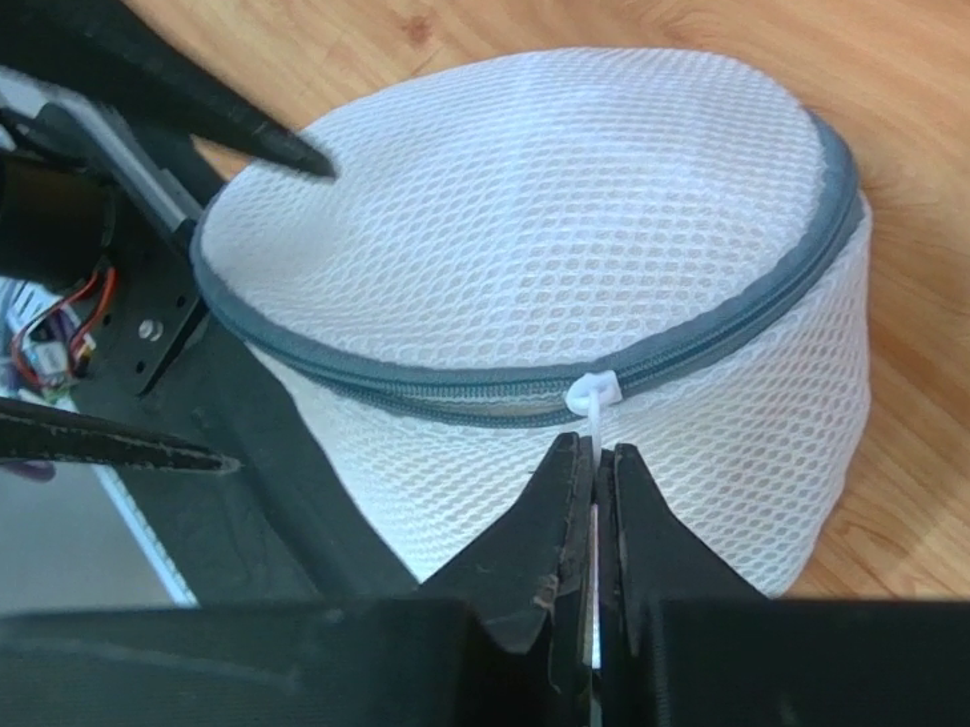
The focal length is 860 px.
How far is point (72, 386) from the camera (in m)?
0.451
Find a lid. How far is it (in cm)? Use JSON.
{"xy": [580, 185], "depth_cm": 19.4}
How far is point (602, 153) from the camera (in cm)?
20.1
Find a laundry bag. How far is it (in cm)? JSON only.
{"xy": [568, 261], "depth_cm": 18.1}
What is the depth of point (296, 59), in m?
0.415
